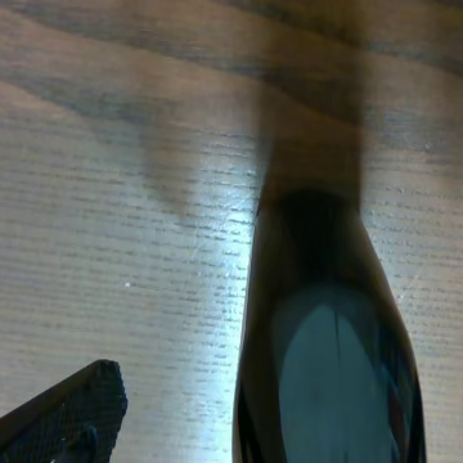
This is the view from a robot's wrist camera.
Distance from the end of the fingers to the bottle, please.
3.5 centimeters

